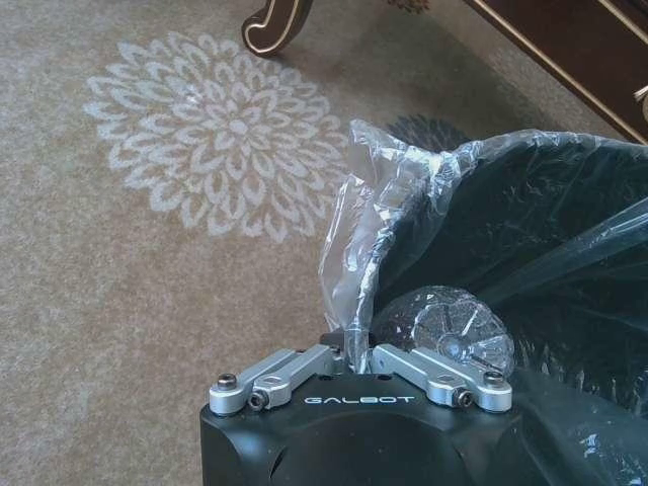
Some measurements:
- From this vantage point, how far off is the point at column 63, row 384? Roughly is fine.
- about 0.43 metres
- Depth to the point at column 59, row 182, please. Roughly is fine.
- about 0.52 metres
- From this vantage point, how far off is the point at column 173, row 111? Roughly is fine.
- about 0.65 metres
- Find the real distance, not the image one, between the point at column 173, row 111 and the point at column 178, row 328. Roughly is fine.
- about 0.36 metres
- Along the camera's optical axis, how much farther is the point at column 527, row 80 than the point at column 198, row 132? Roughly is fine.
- about 0.66 metres
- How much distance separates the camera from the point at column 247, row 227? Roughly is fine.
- about 0.61 metres
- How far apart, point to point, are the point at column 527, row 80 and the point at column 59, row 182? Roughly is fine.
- about 1.37 metres
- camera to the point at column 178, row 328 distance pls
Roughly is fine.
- about 0.51 metres
